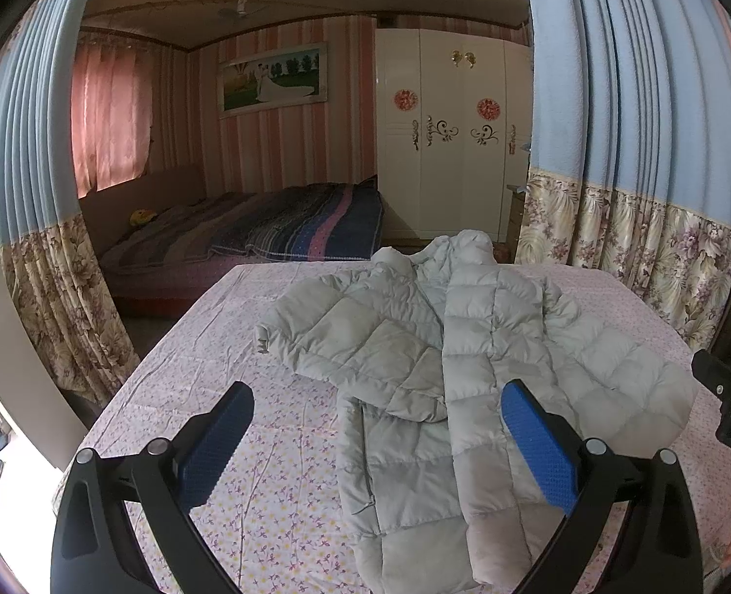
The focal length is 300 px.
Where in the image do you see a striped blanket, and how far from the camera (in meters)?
(258, 230), 1.634 meters

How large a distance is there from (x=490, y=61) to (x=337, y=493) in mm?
3134

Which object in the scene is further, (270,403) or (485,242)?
(485,242)

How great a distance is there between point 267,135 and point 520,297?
3.400 metres

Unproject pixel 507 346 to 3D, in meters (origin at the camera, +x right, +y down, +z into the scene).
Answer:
(0.165, 0.058, 0.322)

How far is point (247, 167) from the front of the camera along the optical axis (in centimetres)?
312.2

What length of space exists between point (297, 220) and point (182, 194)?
2003mm

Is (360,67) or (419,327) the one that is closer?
(419,327)

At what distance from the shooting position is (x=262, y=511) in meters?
0.215

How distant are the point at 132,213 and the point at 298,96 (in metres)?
2.080

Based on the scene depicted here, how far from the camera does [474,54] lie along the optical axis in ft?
6.379

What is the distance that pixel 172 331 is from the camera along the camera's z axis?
476mm

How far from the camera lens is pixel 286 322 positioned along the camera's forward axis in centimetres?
35.6

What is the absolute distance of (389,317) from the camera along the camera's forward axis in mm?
420

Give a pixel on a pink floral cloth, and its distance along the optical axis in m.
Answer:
(281, 459), 0.269 m

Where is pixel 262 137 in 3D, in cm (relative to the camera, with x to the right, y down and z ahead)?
(-117.5, -180.9, 294.4)

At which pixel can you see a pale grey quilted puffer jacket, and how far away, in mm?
(452,372), 299 mm

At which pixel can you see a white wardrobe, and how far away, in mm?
(448, 148), 2409 mm

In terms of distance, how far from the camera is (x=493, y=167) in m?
2.445

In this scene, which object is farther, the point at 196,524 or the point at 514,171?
the point at 514,171

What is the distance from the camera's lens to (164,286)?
161.1 centimetres
